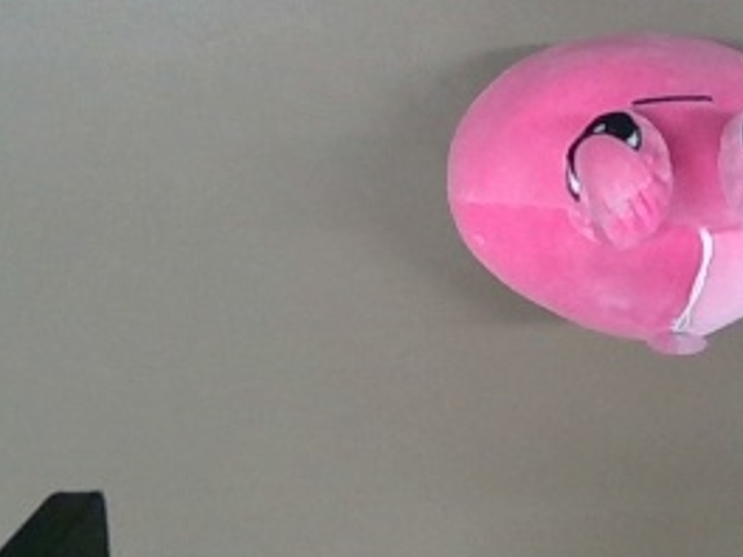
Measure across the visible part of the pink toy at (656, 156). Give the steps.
True span ≈ 14.5 cm
Opposite edges: (574, 321), (714, 42)
Span in pixels = √((714 - 574)² + (321 - 42)²) = 312 px
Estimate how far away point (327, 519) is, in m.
0.644
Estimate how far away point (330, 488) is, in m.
0.641
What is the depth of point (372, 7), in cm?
59.6
